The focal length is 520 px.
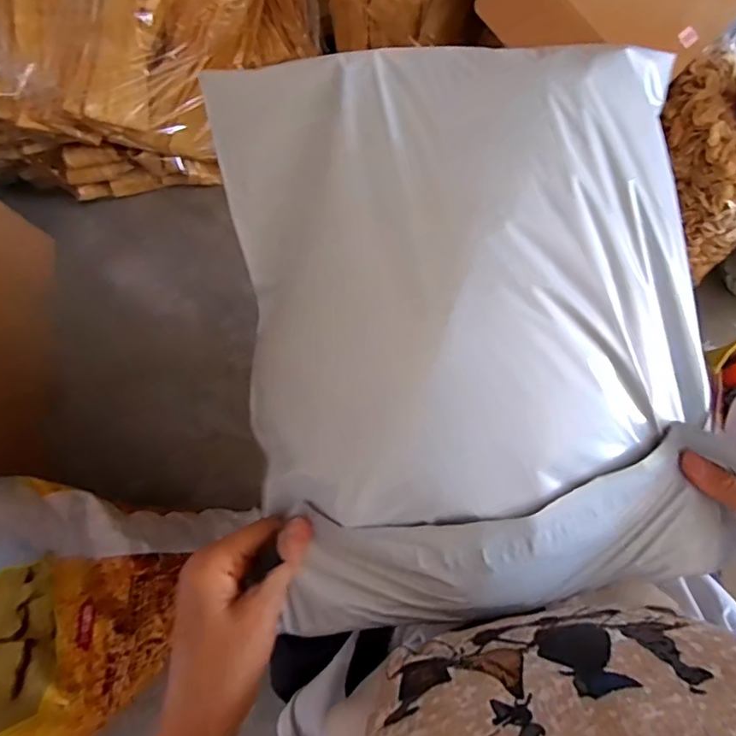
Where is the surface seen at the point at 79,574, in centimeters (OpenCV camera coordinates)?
(-28.2, 20.0, 58.1)

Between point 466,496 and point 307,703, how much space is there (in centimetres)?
22.7

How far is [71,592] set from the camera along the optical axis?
1.872 feet

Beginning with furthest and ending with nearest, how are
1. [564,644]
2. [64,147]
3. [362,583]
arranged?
[64,147] > [362,583] > [564,644]

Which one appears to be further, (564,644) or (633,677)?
(564,644)

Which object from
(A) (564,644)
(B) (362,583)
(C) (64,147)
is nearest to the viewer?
(A) (564,644)

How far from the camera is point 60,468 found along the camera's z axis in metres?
0.731

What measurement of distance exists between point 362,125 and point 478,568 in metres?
0.283

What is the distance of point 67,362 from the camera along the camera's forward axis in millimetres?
762

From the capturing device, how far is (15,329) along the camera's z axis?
0.704 meters

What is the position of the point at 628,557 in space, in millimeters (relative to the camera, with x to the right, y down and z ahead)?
(168, 119, 324)

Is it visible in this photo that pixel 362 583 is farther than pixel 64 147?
No

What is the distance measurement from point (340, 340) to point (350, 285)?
0.116ft

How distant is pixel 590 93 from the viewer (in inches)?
12.27

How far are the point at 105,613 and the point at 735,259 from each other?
0.904 metres

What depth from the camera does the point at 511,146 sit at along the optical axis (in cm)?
30.3

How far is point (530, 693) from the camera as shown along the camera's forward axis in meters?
0.223

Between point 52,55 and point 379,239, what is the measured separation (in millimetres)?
663

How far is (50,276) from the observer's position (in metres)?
0.774

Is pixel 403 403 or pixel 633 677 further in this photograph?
pixel 403 403

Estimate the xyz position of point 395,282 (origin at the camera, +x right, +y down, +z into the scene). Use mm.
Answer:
(19, -53, 308)

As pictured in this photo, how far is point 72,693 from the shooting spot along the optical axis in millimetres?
543

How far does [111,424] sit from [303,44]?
65.7 cm
